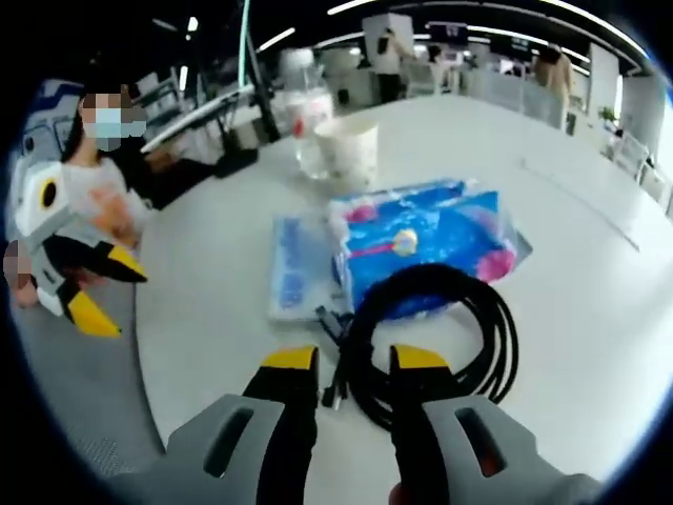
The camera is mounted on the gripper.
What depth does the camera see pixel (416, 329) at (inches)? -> 5.4
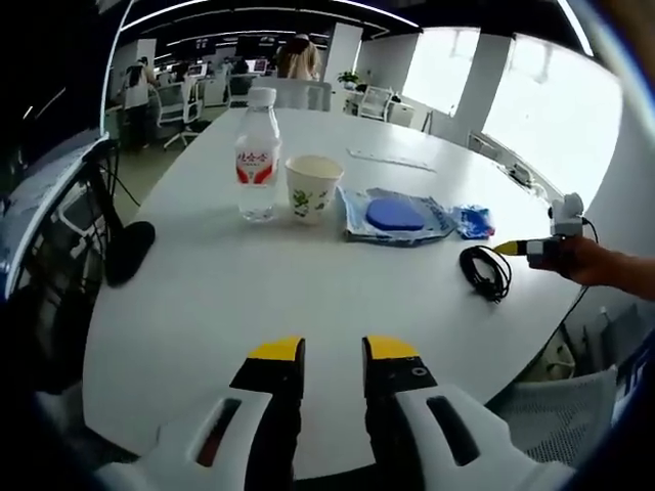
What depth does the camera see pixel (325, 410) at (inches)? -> 5.6
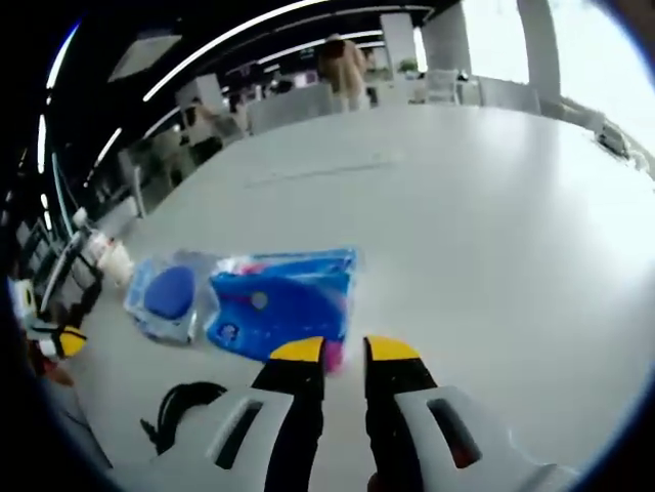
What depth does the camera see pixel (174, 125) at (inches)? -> 100.8
